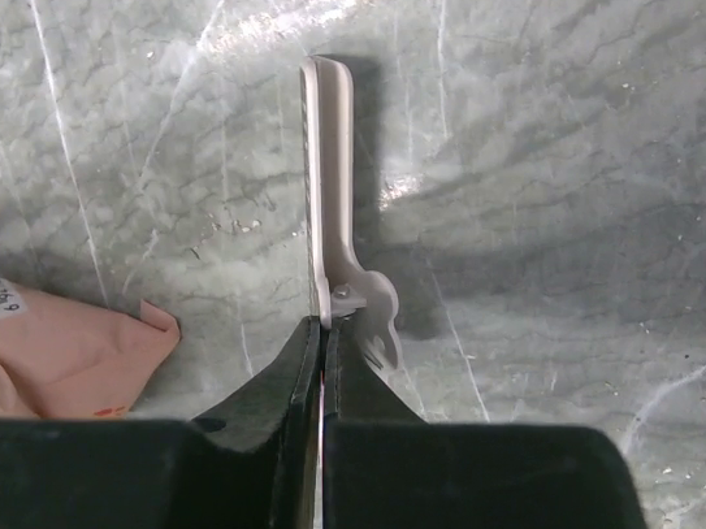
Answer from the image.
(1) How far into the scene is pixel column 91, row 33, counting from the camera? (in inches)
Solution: 6.6
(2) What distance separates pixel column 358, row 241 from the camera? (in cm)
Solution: 16.4
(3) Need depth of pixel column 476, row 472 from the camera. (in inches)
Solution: 1.2
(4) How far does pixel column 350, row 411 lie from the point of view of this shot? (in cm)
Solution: 8.0
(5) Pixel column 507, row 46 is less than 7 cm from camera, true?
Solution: no
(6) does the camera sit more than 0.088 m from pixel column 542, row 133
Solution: yes
